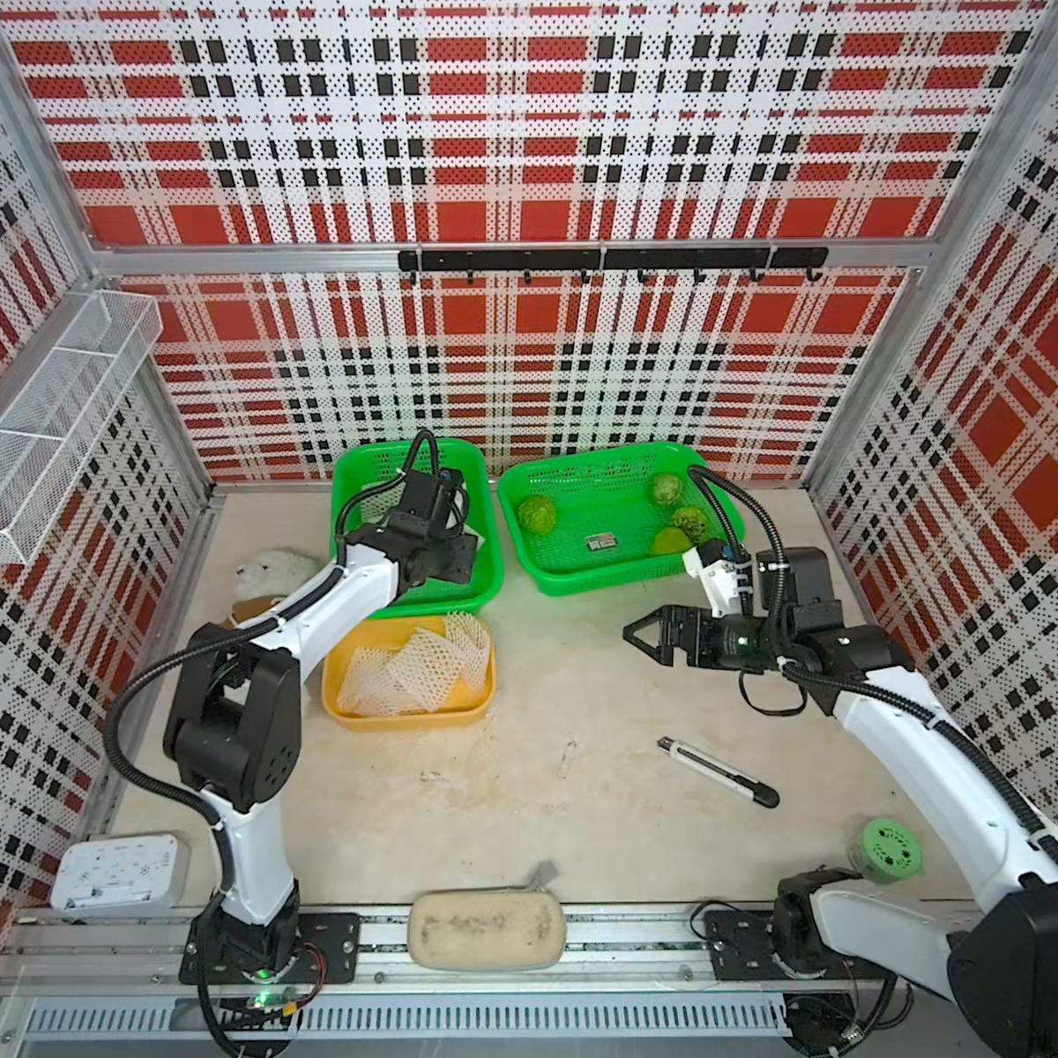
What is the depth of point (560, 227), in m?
0.90
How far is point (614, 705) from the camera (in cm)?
94.8
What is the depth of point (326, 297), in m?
0.98
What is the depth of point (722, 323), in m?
1.03
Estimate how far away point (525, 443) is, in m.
1.24
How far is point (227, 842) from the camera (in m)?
0.56
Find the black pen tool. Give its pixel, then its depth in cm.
(738, 779), 86.8 cm
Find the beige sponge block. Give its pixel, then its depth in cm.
(462, 928), 72.6 cm
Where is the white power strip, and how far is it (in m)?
(145, 873), 0.768 m
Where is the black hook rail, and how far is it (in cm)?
(808, 260), 90.0 cm
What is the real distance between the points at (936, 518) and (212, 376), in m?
1.16
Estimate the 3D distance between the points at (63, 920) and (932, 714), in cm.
95.3
